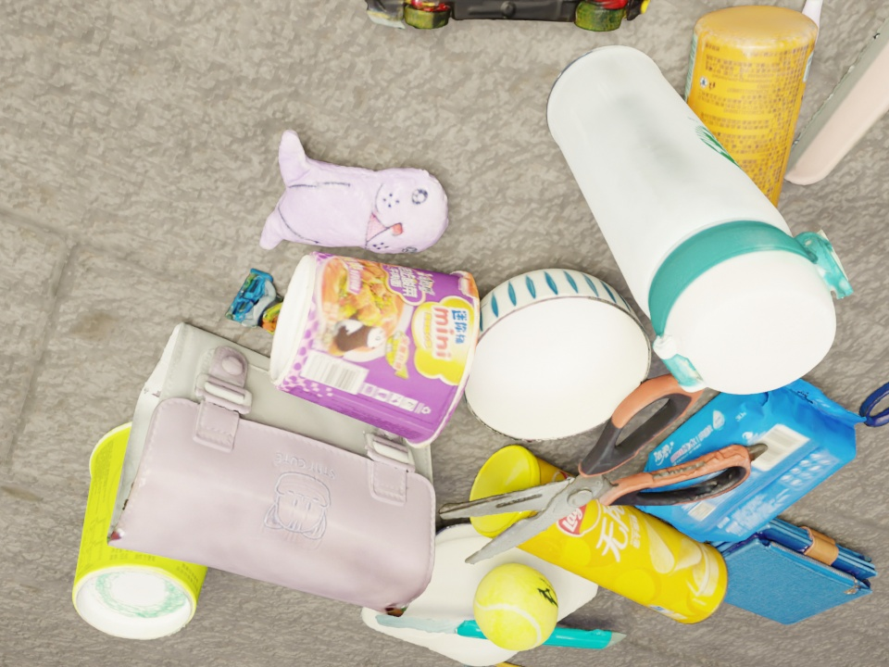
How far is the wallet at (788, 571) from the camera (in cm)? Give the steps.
Edges: (719, 545), (859, 597)
Actual span across the view: about 12.7 cm
Span in the image = sqrt((859 - 719)^2 + (597 - 545)^2) = 149 px
Focal length: about 850 px
Distance from the camera = focal length * actual span / span in the image = 850 * 12.7 / 149 = 72.4 cm
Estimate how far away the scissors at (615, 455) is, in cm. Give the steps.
Edges: (440, 515), (766, 447)
Actual span across the view: about 22.0 cm
Span in the image = sqrt((766 - 440)^2 + (515 - 447)^2) = 333 px
Distance from the camera = focal length * actual span / span in the image = 850 * 22.0 / 333 = 56.2 cm
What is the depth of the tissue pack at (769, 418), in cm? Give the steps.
Edges: (662, 520), (826, 396)
Actual span across the view: about 15.0 cm
Span in the image = sqrt((826 - 662)^2 + (520 - 396)^2) = 206 px
Distance from the camera = focal length * actual span / span in the image = 850 * 15.0 / 206 = 61.9 cm
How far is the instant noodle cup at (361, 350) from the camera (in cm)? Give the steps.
Edges: (277, 315), (468, 370)
Actual span across the view: about 11.9 cm
Span in the image = sqrt((468 - 277)^2 + (370 - 315)^2) = 199 px
Distance from the camera = focal length * actual span / span in the image = 850 * 11.9 / 199 = 50.8 cm
